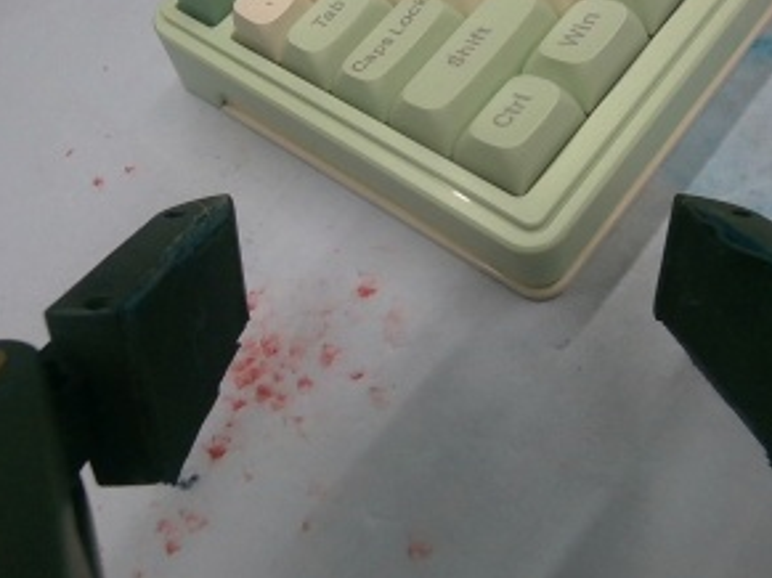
the Ctrl key at (526, 125) width estimate - 2.2 centimeters
